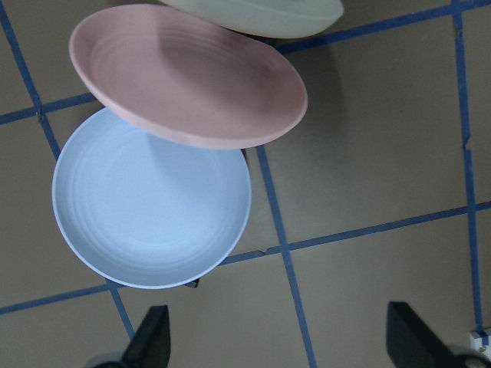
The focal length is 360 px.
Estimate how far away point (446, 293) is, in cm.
48.5
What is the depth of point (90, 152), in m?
0.382
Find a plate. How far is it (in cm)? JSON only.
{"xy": [152, 208], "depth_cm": 41.5}
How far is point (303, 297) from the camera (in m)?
0.485
